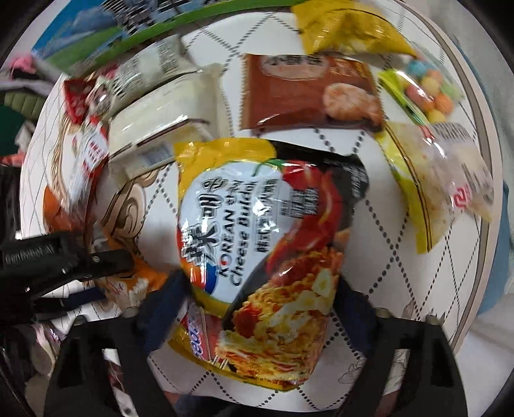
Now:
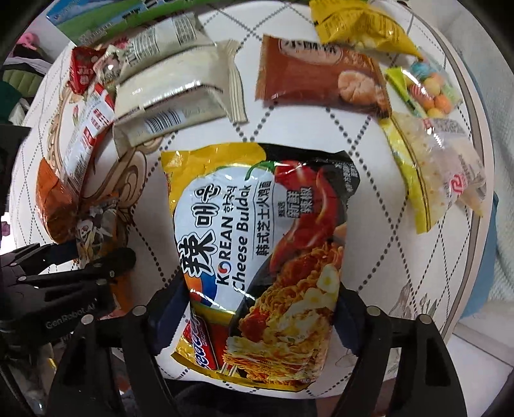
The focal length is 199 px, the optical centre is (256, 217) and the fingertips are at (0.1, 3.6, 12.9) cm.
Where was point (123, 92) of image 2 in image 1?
[115, 127]
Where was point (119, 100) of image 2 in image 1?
[111, 135]
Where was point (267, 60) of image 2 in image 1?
[251, 82]
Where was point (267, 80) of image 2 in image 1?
[251, 105]
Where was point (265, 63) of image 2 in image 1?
[248, 86]
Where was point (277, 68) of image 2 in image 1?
[260, 90]
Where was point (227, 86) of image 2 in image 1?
[214, 115]
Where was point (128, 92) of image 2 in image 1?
[120, 127]
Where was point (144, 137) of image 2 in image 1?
[140, 170]
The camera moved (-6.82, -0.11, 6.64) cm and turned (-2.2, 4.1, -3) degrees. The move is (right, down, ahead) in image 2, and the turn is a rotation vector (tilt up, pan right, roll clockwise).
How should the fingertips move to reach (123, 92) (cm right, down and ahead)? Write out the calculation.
In image 1: (115, 127)
Lens distortion: too large to triangulate
Depth: about 15.5 cm
Right of the camera: about -15.3 cm
Down from the camera: about -14.4 cm
From the fingertips = (right, down, depth) - fingertips = (-15.3, -14.4, 15.5) - (0.1, 3.6, 12.9) = (-15.4, -18.0, 2.6) cm
Between the fingers? no
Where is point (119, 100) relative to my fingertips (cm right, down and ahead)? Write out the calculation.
In image 1: (111, 135)
Lens distortion: too large to triangulate
Depth: about 15.5 cm
Right of the camera: about -15.7 cm
Down from the camera: about -13.3 cm
From the fingertips = (right, down, depth) - fingertips = (-15.7, -13.3, 15.5) - (0.1, 3.6, 12.9) = (-15.8, -16.9, 2.6) cm
Between the fingers? no
